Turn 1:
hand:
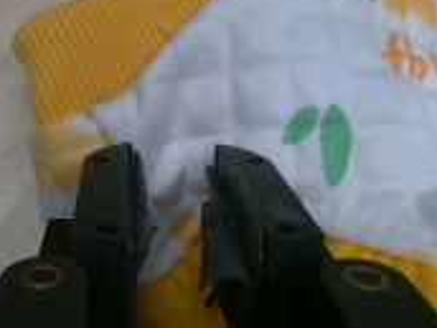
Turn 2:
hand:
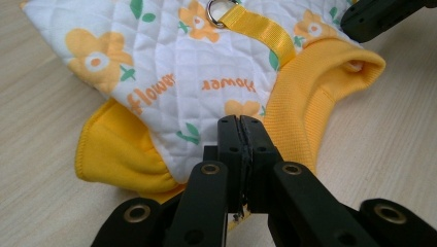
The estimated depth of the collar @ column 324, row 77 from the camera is 13.7 cm.
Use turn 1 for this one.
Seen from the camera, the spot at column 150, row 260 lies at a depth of 9.2 cm.
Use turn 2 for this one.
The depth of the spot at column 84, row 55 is 9.5 cm.
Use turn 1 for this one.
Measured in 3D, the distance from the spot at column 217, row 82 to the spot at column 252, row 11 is 1.6 cm.
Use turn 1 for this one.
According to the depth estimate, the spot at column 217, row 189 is 9.5 cm from the camera.
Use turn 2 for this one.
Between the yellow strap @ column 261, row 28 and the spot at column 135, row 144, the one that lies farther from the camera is the yellow strap @ column 261, row 28.
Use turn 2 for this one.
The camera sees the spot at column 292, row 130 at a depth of 9.8 cm.
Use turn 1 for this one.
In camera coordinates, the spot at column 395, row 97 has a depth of 10.6 cm.
